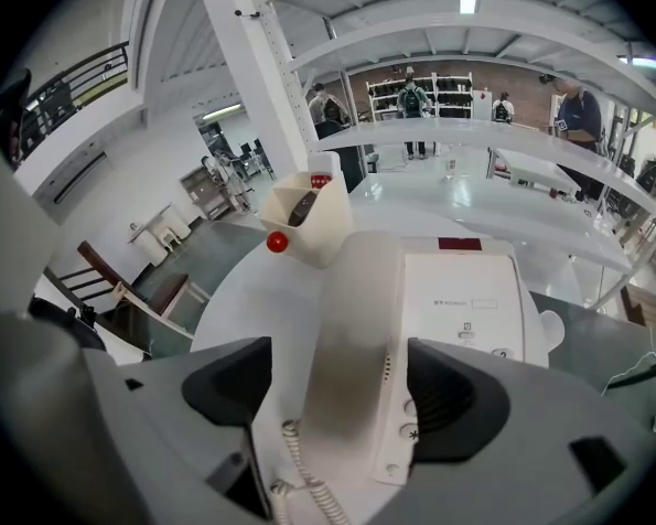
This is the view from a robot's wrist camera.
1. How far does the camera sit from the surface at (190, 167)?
It's 2.805 m away.
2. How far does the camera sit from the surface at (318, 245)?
It's 0.212 m away.
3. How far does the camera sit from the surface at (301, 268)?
It's 0.257 m away.
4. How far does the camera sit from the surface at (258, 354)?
It's 0.073 m away.
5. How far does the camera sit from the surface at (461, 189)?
It's 0.797 m away.
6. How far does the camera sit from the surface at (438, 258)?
It's 0.129 m away.
